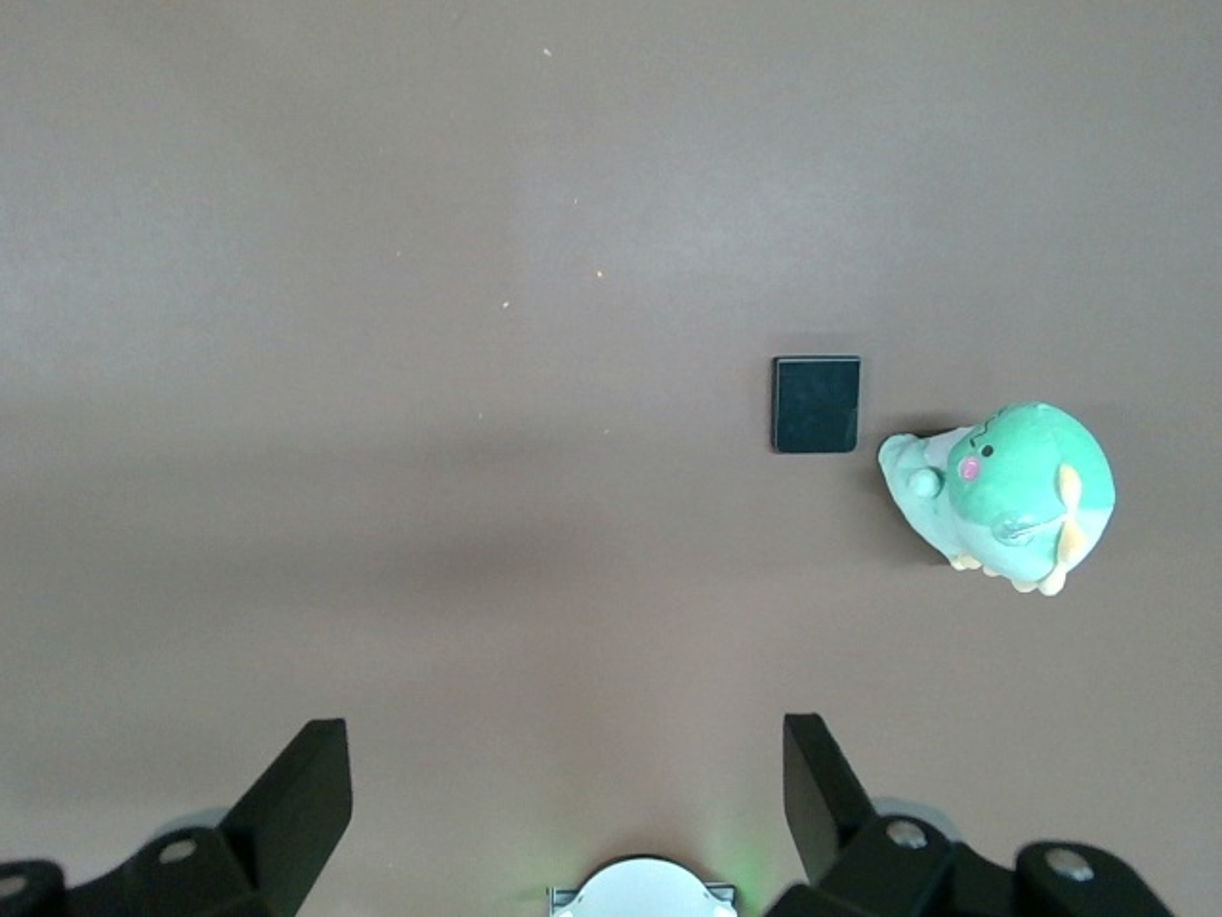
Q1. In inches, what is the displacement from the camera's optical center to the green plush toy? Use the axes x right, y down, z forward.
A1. 10.2, 0.8, 19.3

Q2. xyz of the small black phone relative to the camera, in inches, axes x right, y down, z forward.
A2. 6.8, -1.8, 25.1

